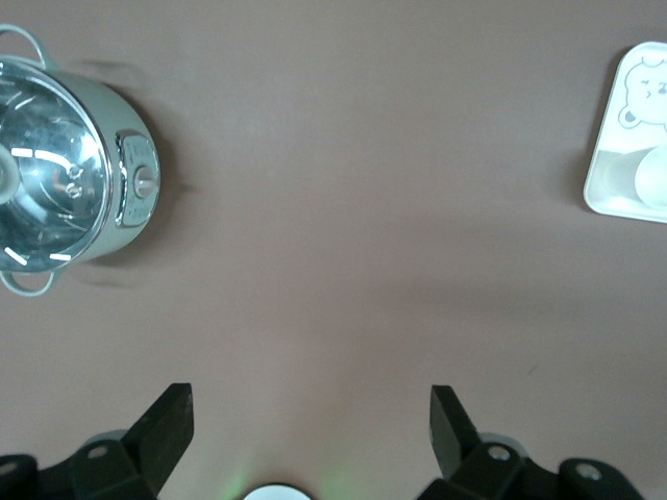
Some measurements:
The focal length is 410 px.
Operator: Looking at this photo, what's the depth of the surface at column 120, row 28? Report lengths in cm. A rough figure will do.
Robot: 54 centimetres
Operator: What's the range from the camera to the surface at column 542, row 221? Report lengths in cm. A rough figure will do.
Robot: 57 centimetres
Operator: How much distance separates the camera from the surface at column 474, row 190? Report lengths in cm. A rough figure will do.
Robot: 57 centimetres
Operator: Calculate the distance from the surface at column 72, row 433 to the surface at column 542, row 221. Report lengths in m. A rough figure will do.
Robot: 0.83 metres
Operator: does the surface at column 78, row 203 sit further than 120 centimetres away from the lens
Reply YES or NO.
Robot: NO
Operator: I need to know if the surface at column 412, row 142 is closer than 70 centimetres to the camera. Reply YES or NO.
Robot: YES
